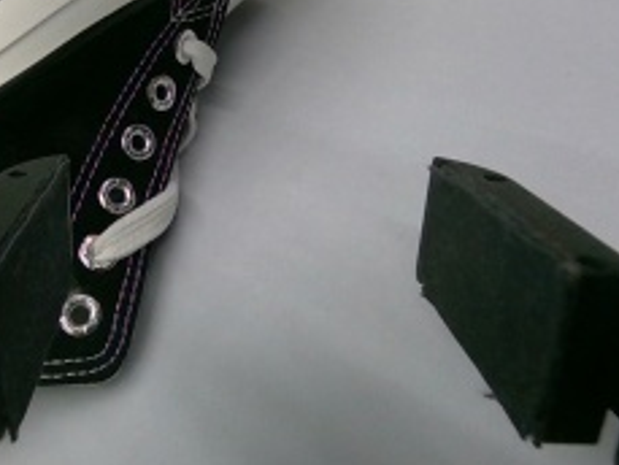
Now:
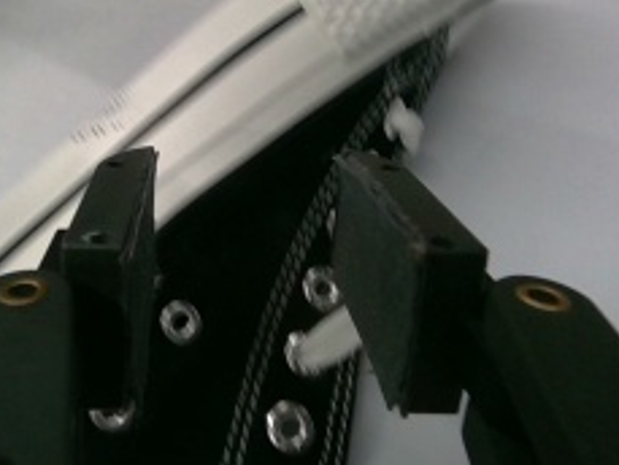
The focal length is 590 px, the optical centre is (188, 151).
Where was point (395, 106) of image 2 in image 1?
[187, 37]
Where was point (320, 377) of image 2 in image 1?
[110, 269]
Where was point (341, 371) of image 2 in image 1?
[132, 262]
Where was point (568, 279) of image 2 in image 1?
[329, 179]
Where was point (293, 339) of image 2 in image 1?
[88, 240]
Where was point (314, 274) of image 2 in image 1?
[109, 184]
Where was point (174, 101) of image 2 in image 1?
out of view
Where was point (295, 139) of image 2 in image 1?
[89, 60]
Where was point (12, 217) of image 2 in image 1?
out of view
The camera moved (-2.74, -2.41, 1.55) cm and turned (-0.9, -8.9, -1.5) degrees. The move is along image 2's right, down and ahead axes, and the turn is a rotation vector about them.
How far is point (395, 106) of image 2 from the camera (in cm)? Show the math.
In image 1: (187, 37)
Lens distortion: small
Without the rotation = (187, 37) rotated by (0.9, 8.9, 1.5) degrees = (283, 27)
Disparity in x = 283 - 395 = -112 px
Pixels from centre = 283 - 188 = 95 px
Depth = (focal length · move right - pixels from centre · move ahead) / disparity = (590 · (-2.74) - 95 · 1.55) / (-112) = (-1616.6 - 147.25) / (-112) = -1763.85 / (-112) = 15.7 cm
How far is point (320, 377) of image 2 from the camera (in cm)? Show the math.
In image 1: (110, 269)
Lens distortion: small
Without the rotation = (110, 269) rotated by (0.9, 8.9, 1.5) degrees = (199, 258)
Disparity in x = 199 - 320 = -121 px
Pixels from centre = 199 - 188 = 11 px
Depth = (focal length · move right - pixels from centre · move ahead) / disparity = (590 · (-2.74) - 11 · 1.55) / (-121) = (-1616.6 - 17.05) / (-121) = -1633.65 / (-121) = 13.5 cm
